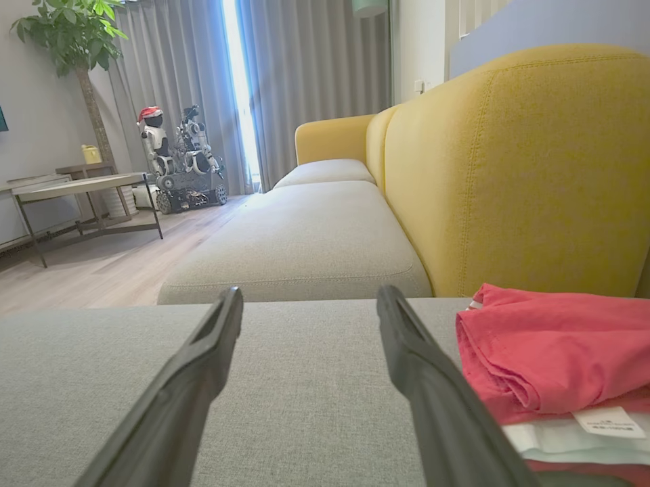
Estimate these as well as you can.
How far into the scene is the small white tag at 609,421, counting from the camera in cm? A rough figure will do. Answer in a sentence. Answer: The distance from the camera to the small white tag at 609,421 is 17 centimeters.
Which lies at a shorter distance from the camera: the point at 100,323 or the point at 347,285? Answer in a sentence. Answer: Of the point at 347,285 and the point at 100,323, the one nearer the lens is the point at 100,323.
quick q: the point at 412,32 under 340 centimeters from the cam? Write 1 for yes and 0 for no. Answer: 1
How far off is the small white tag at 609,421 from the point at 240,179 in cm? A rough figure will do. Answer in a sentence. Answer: The Euclidean distance from the point at 240,179 to the small white tag at 609,421 measures 390 centimeters.
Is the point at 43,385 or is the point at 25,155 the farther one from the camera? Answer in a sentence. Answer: Measured from the camera, the farther of the point at 43,385 and the point at 25,155 is the point at 25,155.
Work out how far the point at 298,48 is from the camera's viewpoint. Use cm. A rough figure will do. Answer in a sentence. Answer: The distance from the camera to the point at 298,48 is 343 centimeters.
